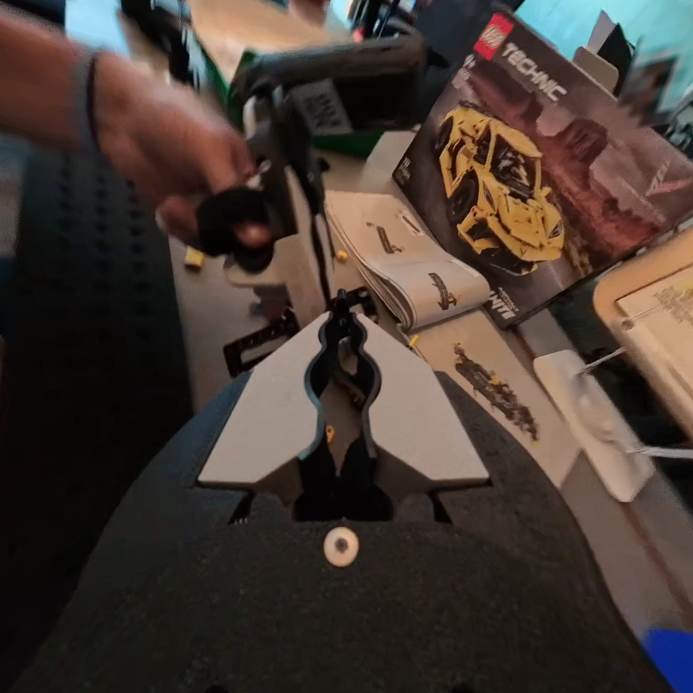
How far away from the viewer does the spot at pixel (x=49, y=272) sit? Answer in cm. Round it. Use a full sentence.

The depth of the spot at pixel (x=49, y=272) is 21 cm.

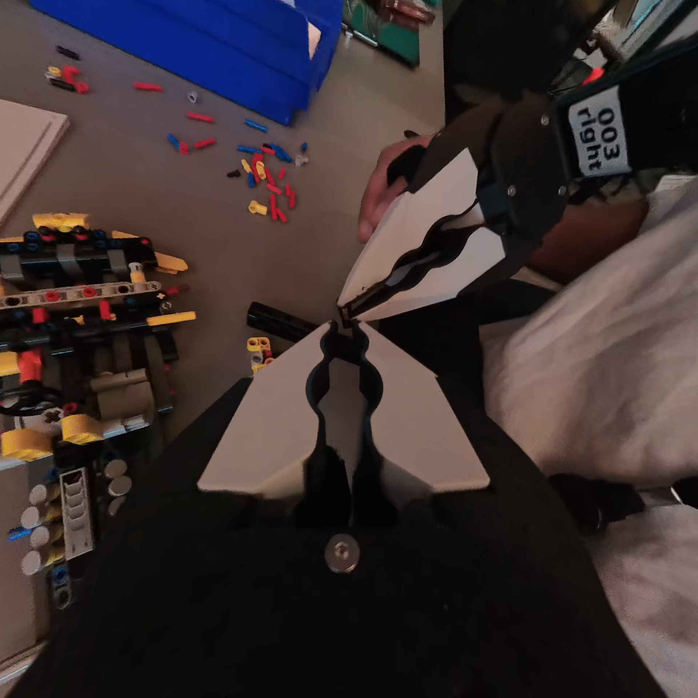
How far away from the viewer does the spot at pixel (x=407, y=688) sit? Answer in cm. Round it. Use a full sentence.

The depth of the spot at pixel (x=407, y=688) is 4 cm.

